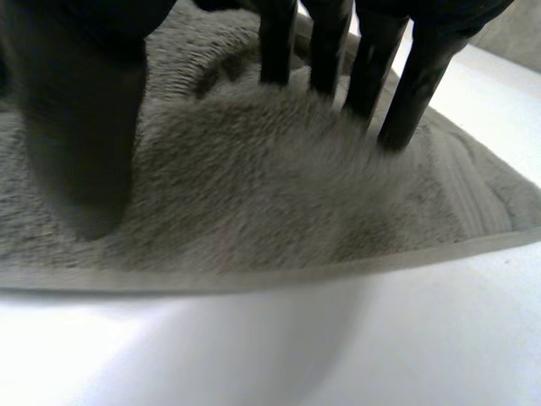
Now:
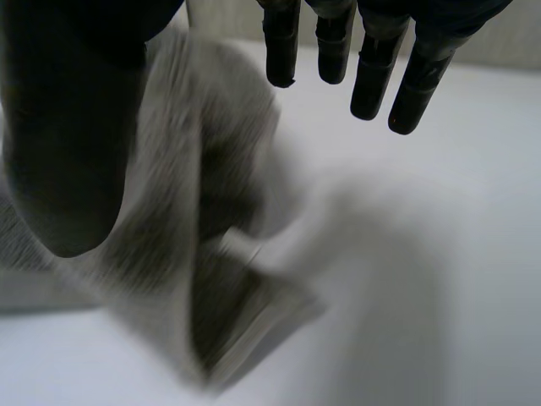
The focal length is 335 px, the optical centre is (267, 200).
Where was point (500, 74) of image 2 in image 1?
out of view
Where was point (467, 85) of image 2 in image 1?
[525, 87]
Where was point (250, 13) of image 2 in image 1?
out of view
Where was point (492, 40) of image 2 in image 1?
out of view
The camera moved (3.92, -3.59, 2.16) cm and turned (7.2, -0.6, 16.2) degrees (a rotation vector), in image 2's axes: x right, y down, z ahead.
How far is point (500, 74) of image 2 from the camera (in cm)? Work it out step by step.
In image 1: out of view, so can't triangulate
Depth by eye ≈ 50.1 cm
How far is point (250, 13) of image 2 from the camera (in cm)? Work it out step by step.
In image 1: out of view, so can't triangulate
Depth by eye ≈ 75.6 cm
